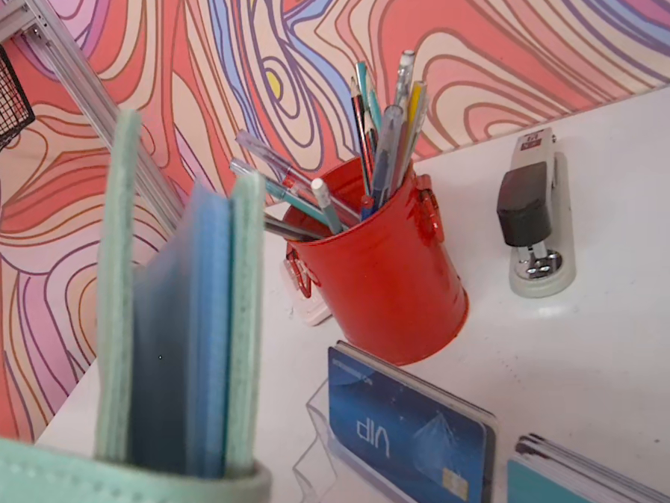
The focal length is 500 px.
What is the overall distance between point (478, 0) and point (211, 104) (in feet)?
1.086

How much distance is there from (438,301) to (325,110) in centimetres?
34.8

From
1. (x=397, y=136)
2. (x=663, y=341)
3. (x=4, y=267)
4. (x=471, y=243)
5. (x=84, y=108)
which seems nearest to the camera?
(x=397, y=136)

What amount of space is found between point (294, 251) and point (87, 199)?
0.477m

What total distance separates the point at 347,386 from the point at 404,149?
5.31 inches

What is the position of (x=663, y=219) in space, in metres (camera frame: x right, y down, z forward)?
(0.201, -0.015, 0.394)

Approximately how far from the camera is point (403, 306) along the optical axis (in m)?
0.359

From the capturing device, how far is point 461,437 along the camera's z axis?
0.193m

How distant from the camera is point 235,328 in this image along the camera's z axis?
0.065 m

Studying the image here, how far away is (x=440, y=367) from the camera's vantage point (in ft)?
1.208

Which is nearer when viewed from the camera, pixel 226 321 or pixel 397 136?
pixel 226 321

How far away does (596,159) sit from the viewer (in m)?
0.474

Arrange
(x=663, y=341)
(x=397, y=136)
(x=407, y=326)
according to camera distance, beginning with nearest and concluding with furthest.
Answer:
1. (x=397, y=136)
2. (x=663, y=341)
3. (x=407, y=326)

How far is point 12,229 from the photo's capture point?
1.944ft

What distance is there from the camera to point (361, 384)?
9.17 inches

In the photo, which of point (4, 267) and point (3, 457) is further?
point (4, 267)

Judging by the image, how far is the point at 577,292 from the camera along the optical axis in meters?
0.374

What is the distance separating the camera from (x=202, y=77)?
672mm

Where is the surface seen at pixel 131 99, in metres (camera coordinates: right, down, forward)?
(-0.306, -0.215, 0.727)

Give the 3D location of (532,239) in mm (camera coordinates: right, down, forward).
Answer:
(118, -4, 365)

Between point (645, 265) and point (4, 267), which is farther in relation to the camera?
point (4, 267)

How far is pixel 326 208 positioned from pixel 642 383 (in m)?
0.203

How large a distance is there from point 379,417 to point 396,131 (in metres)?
0.141
